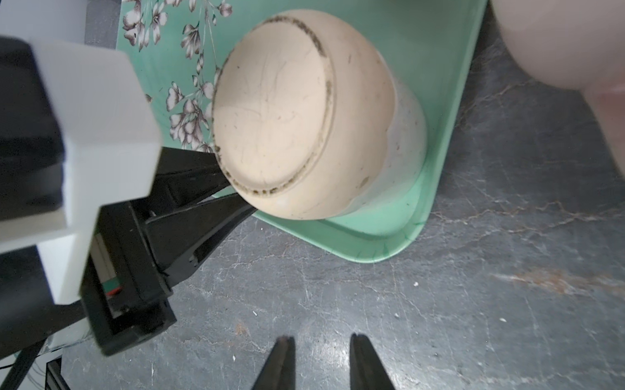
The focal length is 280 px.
**Question:** How much farther into the scene does the bare table @ (491, 330) lie than the surface at (543, 19) (m)? Round it. Leave out the unit.
**Answer:** 0.08

**Question:** Need depth of the surface at (248, 105) from the camera. Give it in m. Round it. Leave out the unit.
**Answer:** 0.12

**Question:** Does the surface at (431, 117) lie beyond 0.3 metres of the camera? (Y/N)
**Answer:** N

**Question:** So how far away from us is the surface at (461, 217) in this picture (m)? Round it. Leave out the unit.
**Answer:** 0.16

**Question:** How far back from the lens is the surface at (334, 115) (m)? Round it. Leave out the unit.
**Answer:** 0.10

**Question:** Please estimate how far the surface at (480, 146) lies from the bare table @ (491, 330). Give it in m. Round it. Leave out the unit.
**Answer:** 0.09

**Question:** Compute the depth of the surface at (480, 146) in camera coordinates. Give it in m. Round it. Leave out the unit.
**Answer:** 0.15

**Question:** How far does the camera sit from the surface at (552, 263) (m)? Round it. Leave out the unit.
**Answer:** 0.13

